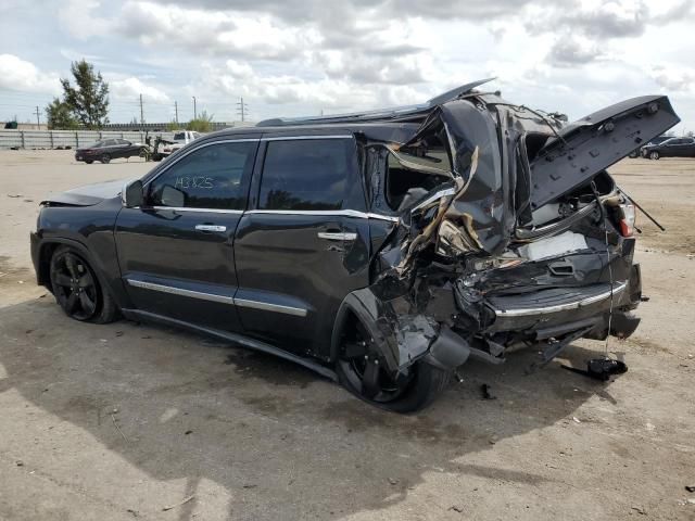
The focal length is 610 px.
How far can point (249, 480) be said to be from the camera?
3096 mm

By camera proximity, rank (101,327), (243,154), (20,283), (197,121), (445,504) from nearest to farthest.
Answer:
(445,504) < (243,154) < (101,327) < (20,283) < (197,121)

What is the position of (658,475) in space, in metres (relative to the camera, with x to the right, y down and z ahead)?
(1.61, 1.12, 3.14)

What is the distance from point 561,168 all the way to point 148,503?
2.85m

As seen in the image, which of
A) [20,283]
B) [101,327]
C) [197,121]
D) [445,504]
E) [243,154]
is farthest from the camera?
[197,121]

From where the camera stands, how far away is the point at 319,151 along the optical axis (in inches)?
156

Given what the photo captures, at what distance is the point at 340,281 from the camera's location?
373 centimetres

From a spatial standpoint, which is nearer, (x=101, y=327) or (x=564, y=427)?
(x=564, y=427)

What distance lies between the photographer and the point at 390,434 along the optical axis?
140 inches

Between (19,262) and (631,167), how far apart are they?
95.7 ft

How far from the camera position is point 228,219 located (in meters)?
4.29

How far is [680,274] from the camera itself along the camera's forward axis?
23.8 ft

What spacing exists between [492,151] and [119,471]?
101 inches

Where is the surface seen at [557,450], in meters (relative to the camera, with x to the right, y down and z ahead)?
(1.17, 1.06, 3.38)

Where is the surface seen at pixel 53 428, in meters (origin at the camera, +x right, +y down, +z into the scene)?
(-1.76, 1.00, 3.62)

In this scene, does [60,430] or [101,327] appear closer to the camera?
[60,430]

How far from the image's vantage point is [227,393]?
4.09m

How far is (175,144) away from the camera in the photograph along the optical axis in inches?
1406

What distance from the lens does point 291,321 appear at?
4047mm

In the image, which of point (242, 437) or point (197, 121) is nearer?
point (242, 437)

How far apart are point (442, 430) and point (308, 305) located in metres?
1.14

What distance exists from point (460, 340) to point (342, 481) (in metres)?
0.99

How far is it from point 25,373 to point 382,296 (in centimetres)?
277
